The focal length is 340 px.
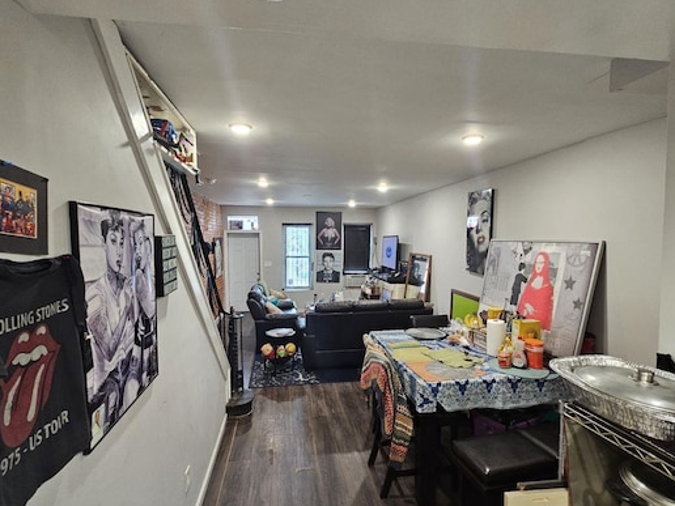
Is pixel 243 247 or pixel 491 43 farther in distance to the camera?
pixel 243 247

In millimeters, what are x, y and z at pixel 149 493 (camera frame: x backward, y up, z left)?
(-1369, -990, 774)

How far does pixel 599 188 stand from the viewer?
96.5 inches

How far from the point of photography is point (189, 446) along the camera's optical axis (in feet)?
6.28

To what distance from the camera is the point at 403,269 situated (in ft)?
20.6

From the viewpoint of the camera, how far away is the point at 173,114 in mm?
1845

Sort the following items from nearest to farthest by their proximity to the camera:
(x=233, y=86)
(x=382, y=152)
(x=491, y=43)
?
(x=491, y=43) → (x=233, y=86) → (x=382, y=152)

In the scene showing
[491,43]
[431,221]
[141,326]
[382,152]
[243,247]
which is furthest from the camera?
[243,247]

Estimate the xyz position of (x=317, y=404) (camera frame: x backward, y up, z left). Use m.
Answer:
(-3.47, -1.57, 0.21)

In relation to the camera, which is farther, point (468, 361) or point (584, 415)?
point (468, 361)

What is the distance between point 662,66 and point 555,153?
5.69 feet

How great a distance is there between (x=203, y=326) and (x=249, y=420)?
1.28 m

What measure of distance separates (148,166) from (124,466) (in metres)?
1.18

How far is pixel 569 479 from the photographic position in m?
1.04

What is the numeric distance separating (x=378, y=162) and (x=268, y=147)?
1.12 meters

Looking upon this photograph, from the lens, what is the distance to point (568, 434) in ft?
3.48

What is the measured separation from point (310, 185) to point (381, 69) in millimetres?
3328

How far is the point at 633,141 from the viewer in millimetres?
2212

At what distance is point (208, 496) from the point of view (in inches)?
86.7

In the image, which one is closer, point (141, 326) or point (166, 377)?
point (141, 326)

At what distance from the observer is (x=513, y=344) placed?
7.54ft

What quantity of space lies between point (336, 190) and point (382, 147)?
2.59 meters

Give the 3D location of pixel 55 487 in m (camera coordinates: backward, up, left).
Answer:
(-0.83, -0.58, 0.70)
